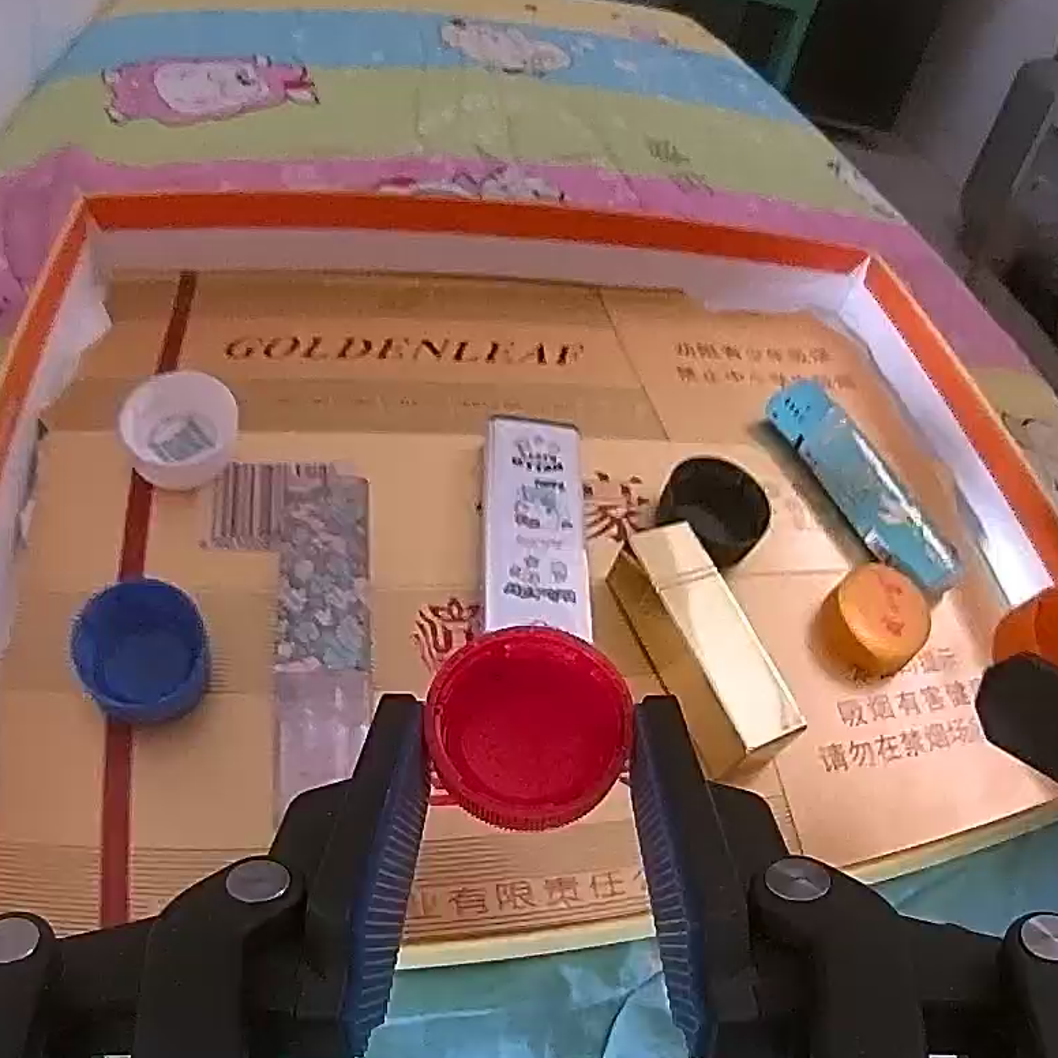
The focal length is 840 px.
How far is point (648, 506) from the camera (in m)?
0.231
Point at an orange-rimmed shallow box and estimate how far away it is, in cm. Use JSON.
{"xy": [334, 308], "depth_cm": 27.1}
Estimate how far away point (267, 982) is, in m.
0.066
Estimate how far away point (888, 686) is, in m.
0.212
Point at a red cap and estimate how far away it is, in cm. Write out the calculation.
Pixel: (524, 715)
Opposite edges: (529, 626), (529, 829)
Size in pixels = 829 - 626 = 203 px
Actual size ≈ 3.1 cm
Distance from the camera = focal length × actual size / size in pixels = 840 × 3.1 / 203 = 12.8 cm
